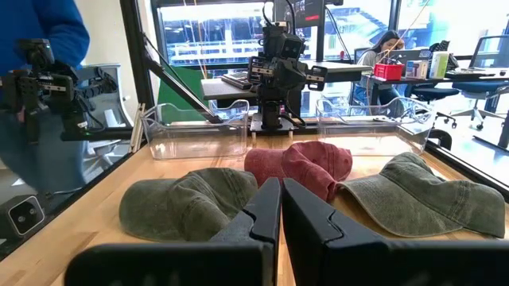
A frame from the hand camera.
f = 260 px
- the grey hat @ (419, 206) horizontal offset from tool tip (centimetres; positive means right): 21.4
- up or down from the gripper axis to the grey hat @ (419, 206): down
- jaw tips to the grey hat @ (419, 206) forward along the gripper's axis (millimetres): 212
